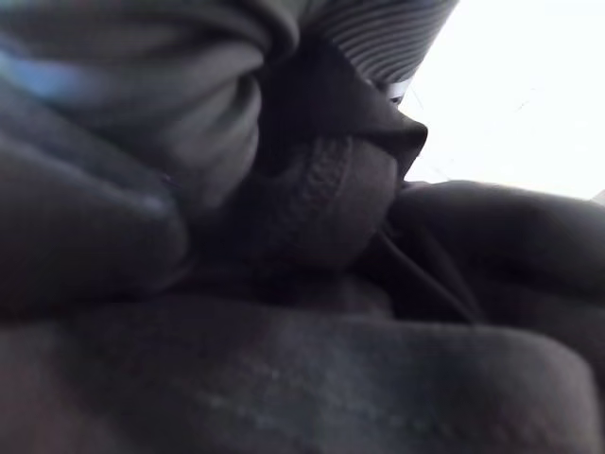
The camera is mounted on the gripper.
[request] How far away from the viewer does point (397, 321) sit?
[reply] Around 2.8 inches.
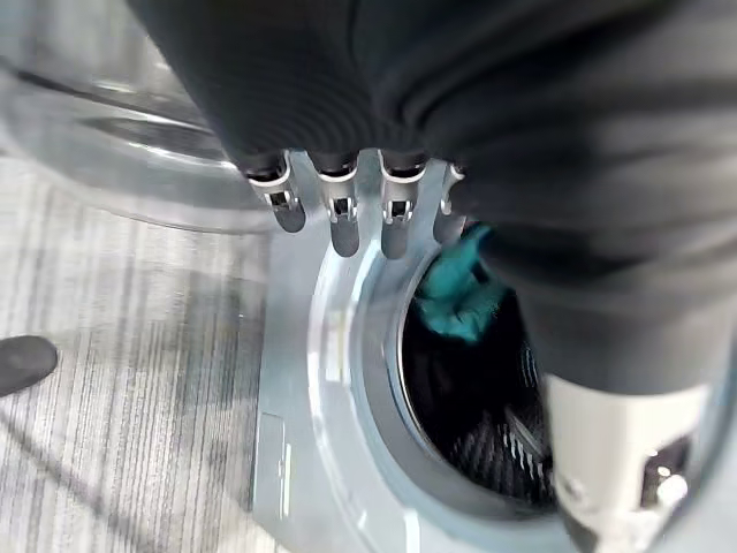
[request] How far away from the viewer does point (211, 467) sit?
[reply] Around 21.1 inches.
